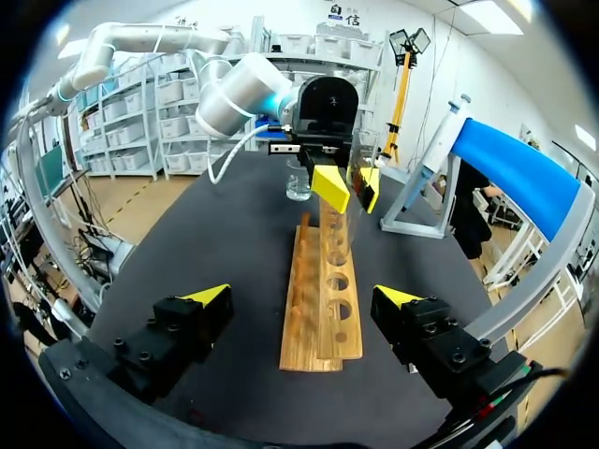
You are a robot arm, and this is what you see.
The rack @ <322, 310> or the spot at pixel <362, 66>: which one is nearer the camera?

rack @ <322, 310>

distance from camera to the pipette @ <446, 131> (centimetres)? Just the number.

21.6

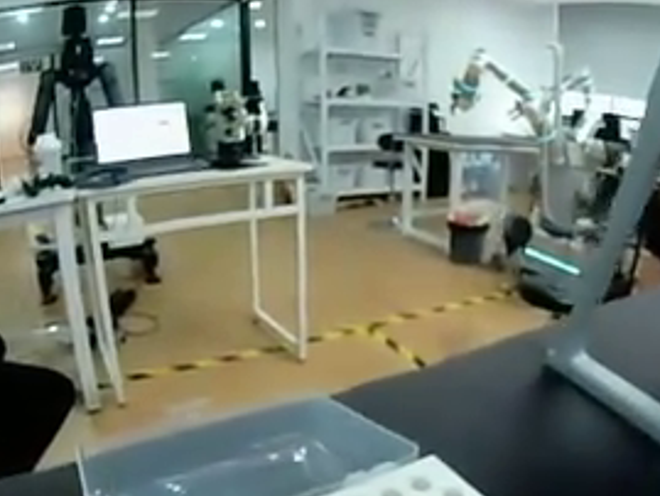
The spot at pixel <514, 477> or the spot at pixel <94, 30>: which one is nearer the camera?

spot at pixel <514, 477>

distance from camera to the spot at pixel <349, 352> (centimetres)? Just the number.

206.3

